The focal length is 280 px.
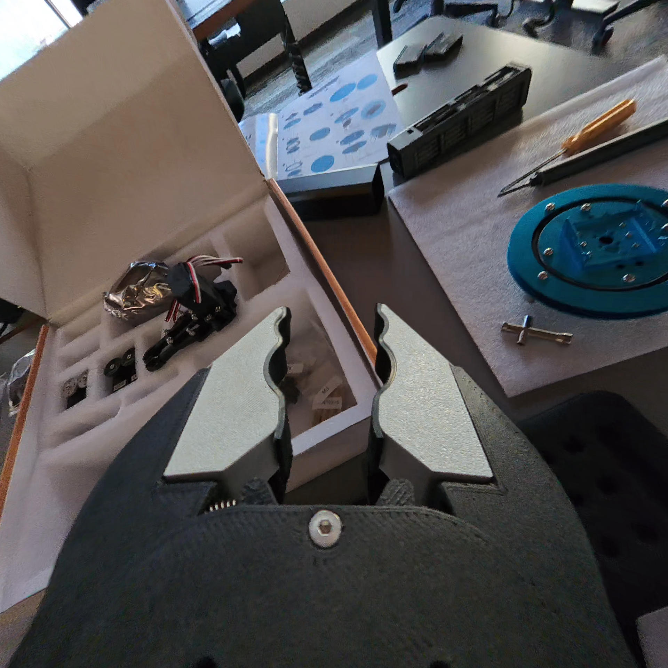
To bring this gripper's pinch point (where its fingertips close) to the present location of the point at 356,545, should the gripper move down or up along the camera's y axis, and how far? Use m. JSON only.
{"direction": "down", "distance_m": 0.051}

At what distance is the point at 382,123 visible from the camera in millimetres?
425

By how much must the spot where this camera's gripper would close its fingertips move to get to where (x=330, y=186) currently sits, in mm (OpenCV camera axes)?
(-3, -164, 187)

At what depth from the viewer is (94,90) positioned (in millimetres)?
400

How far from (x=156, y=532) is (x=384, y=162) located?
1.484ft

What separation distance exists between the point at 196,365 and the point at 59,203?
364 mm

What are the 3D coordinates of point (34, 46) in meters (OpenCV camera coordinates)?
(-2.304, -2.215, 2.156)

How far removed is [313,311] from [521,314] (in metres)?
0.18

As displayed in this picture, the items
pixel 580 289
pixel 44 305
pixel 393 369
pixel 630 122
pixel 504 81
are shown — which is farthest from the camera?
pixel 44 305

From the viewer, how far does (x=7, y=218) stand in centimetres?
36.9

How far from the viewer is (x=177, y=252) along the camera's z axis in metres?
0.33

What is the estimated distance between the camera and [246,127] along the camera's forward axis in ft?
1.86

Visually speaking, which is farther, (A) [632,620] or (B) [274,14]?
(B) [274,14]

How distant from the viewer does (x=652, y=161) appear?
0.841 ft

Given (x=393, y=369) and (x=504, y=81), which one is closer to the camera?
(x=393, y=369)

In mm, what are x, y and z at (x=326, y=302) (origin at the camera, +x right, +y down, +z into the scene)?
(-6, -25, 229)

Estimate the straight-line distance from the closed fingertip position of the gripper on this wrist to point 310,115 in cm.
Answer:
52.7

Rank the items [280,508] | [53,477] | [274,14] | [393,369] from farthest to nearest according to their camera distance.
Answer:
[274,14], [53,477], [393,369], [280,508]

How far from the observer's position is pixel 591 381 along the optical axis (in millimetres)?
204

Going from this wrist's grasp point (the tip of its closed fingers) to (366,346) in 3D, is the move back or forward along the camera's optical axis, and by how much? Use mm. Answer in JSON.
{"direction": "forward", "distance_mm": 32}

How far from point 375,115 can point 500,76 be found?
0.573 feet

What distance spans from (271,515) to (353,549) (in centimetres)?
1.6

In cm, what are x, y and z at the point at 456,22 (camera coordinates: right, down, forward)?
(21.5, -54.8, 49.3)

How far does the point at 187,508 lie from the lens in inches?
2.24

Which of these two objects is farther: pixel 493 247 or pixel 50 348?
pixel 50 348

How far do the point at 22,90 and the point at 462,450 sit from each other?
665 millimetres

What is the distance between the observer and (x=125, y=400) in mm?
261
